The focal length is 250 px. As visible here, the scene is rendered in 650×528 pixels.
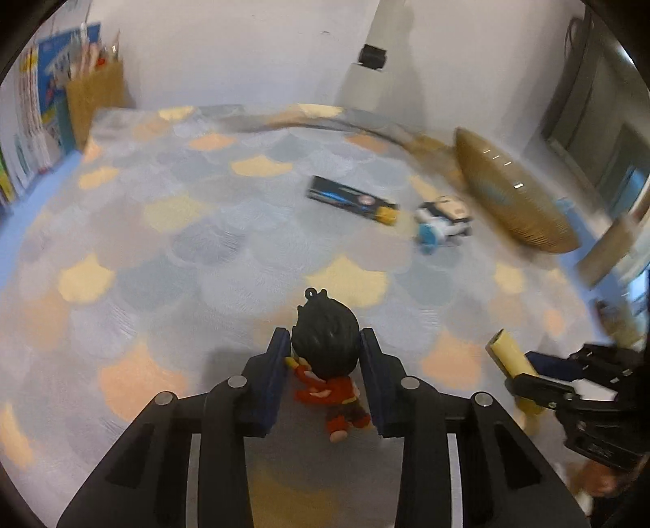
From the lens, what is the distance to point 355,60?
267 mm

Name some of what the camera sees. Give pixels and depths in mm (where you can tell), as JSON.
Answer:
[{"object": "white-and-blue toy", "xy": [441, 221], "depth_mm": 197}, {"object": "scale-patterned tablecloth", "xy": [182, 264], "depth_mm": 139}, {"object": "wooden bowl", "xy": [512, 195], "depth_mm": 207}, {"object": "dark blue flat box", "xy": [352, 199], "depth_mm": 206}, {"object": "brown cardboard holder", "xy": [95, 98]}, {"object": "small figurine", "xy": [329, 358], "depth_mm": 100}]

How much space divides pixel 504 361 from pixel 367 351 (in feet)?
0.42

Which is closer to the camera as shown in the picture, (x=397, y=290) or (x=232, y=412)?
(x=232, y=412)

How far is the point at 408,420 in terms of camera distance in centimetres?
6.3

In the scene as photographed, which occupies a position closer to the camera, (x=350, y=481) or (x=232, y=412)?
(x=232, y=412)

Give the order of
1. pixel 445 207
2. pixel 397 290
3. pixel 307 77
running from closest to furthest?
1. pixel 397 290
2. pixel 445 207
3. pixel 307 77

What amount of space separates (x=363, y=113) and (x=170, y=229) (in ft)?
0.83

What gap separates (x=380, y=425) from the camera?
6.7 cm

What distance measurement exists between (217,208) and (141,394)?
5.55 inches

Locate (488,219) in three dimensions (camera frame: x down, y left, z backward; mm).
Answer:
(-70, -224, -278)

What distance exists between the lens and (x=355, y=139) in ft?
0.90

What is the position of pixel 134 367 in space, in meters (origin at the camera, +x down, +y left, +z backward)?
(0.050, 0.097, -0.095)

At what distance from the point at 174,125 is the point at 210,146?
0.260 ft

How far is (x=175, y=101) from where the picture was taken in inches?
10.57

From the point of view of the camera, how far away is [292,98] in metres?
0.31

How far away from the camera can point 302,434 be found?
3.94 inches

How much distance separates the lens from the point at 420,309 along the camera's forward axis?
16.2 cm
